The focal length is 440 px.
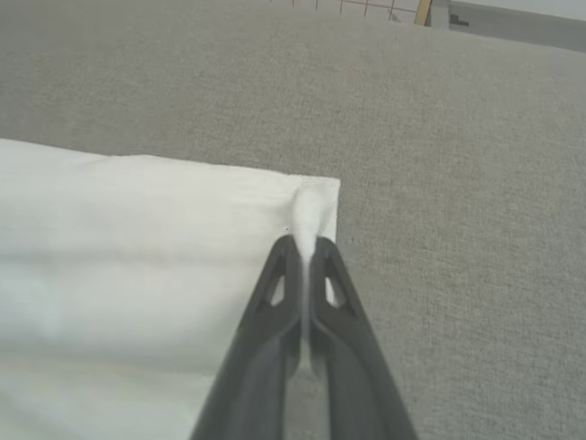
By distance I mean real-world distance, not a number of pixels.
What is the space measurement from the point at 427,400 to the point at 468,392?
1.8cm

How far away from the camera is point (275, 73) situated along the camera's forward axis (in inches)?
12.21

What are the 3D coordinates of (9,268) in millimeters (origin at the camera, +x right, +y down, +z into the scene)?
(-127, 22, 196)

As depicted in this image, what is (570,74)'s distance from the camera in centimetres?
33.9

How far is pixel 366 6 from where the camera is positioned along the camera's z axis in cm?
85.2

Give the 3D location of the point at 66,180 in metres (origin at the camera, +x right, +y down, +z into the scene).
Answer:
(-0.111, -0.019, 0.215)

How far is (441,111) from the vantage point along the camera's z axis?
0.969ft

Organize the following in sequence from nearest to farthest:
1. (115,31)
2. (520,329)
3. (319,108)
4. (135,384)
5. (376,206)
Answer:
(135,384) → (520,329) → (376,206) → (319,108) → (115,31)

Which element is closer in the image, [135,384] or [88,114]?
[135,384]

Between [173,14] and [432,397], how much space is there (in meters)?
0.327

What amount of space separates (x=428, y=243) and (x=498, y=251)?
0.036 m

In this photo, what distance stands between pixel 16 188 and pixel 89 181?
0.117ft

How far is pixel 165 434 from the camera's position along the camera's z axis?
0.155 meters

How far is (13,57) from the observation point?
12.19 inches

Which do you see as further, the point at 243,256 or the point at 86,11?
the point at 86,11

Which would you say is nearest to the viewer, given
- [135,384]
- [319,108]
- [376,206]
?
[135,384]

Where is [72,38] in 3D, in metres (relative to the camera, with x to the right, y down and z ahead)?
(-0.167, -0.137, 0.326)

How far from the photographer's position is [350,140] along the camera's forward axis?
272mm

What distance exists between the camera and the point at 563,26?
95.8cm

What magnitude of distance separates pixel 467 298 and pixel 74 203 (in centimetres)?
19.2

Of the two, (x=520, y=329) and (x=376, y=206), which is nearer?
(x=520, y=329)

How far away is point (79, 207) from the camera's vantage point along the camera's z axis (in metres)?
0.206

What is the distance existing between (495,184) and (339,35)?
6.86 inches
